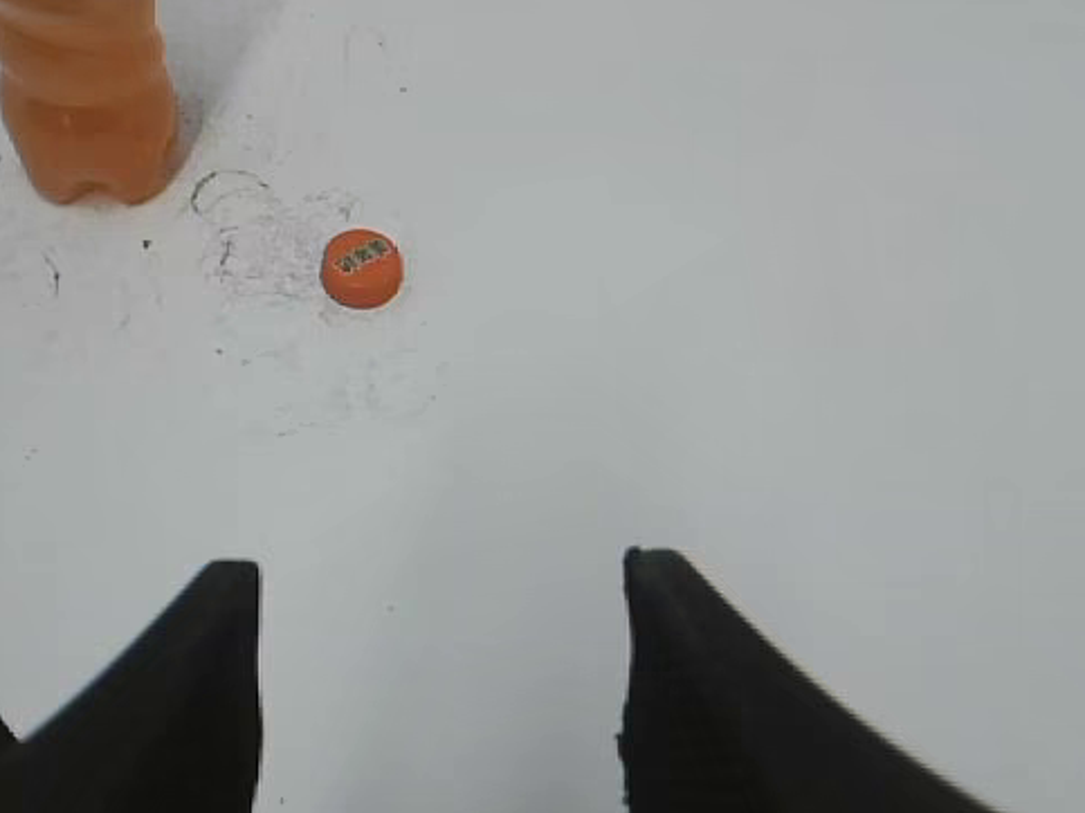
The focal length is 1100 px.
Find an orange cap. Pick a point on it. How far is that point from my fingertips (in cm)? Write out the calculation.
Where the fingertips would meet: at (448, 645), depth ≈ 12.1 cm
Orange cap: at (360, 259), depth ≈ 39.4 cm
Forward = object depth − fingertip depth = 39.4 − 12.1 = 27.3 cm
Right of the fingertips ≈ -3.4 cm
Down from the fingertips ≈ -8.1 cm
Distance = √(forward² + right² + down²) = √(27.3² + (-3.4)² + (-8.1)²) = 28.7 cm
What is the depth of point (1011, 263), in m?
0.44
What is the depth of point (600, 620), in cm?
34.4
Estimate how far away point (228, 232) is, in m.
0.41
